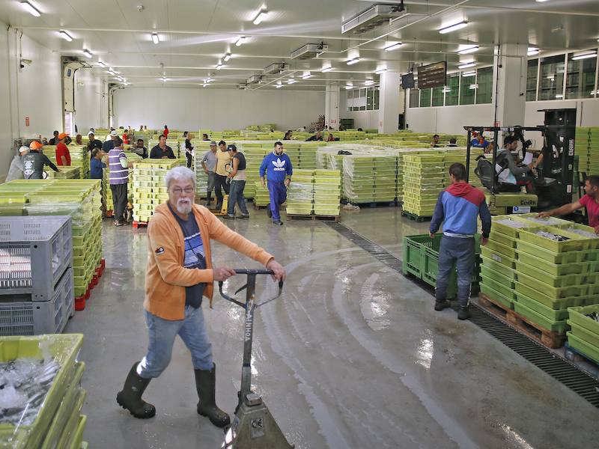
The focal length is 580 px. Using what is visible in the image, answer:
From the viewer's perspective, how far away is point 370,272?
953 centimetres

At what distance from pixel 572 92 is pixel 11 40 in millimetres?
20888

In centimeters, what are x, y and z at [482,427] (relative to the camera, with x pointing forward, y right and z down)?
(469, 149, 165)

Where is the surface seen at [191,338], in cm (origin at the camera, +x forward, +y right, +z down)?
(437, -82, 87)

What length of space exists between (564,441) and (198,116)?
155ft

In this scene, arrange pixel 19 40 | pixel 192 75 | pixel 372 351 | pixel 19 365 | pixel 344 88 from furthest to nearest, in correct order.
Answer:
pixel 344 88, pixel 192 75, pixel 19 40, pixel 372 351, pixel 19 365

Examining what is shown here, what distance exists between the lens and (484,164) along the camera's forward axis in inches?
414

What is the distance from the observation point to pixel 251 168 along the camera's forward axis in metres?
17.1

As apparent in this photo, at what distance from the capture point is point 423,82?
68.7ft

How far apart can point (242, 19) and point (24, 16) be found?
20.7 ft

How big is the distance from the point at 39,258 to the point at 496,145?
7.66 metres

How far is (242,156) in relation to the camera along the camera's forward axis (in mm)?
14064

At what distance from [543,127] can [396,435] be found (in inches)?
294

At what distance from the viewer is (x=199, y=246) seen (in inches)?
167

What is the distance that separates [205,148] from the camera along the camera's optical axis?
1733 cm

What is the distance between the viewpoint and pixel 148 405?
15.4 feet

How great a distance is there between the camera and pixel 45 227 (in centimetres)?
644

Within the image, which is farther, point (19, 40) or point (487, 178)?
point (19, 40)

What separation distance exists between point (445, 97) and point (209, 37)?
671 inches

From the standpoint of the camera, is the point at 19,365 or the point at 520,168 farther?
the point at 520,168

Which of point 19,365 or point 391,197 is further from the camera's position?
point 391,197

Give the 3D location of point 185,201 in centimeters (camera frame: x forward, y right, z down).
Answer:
(406, -81, -16)

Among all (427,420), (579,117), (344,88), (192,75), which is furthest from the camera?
(344,88)
